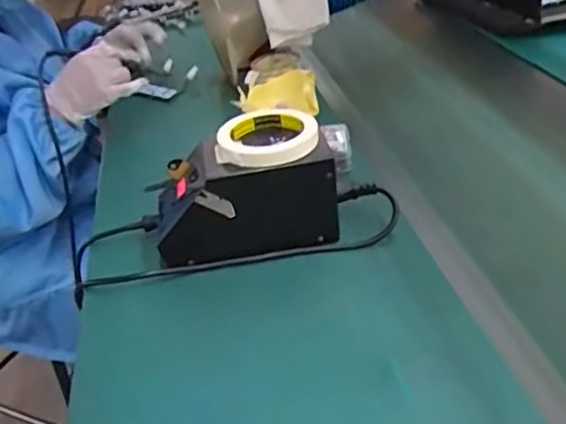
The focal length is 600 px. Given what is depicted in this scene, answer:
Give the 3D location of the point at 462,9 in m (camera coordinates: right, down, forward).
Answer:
(0.397, -0.449, 1.328)

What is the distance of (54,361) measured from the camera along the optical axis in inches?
43.90

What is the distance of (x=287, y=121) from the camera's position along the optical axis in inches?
25.64

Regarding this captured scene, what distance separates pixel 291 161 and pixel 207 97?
1.792 ft

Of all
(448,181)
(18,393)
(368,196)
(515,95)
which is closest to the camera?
(368,196)

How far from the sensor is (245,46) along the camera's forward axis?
1.057 metres

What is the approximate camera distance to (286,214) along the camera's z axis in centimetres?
61.6

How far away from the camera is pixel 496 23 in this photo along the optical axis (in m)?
1.244

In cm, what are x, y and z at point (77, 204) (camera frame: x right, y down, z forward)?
(-36.0, -1.4, 106.6)

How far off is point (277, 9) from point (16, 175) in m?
0.493

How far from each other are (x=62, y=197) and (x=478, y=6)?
941 mm

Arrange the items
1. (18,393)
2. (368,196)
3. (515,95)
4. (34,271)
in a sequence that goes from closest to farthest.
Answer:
(368,196), (515,95), (34,271), (18,393)

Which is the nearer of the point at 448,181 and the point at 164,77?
the point at 448,181

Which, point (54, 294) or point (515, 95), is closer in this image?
point (515, 95)

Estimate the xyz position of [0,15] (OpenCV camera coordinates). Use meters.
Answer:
(-0.484, -0.336, 1.048)

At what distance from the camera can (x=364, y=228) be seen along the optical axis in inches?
25.05

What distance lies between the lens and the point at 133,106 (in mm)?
1106

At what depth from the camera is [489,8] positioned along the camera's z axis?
1273mm

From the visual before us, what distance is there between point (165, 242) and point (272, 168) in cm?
13.6

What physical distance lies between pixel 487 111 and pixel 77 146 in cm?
61.0

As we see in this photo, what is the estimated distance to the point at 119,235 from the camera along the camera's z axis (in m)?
0.694

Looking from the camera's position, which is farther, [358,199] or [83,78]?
[83,78]

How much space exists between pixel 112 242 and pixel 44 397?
79.9cm
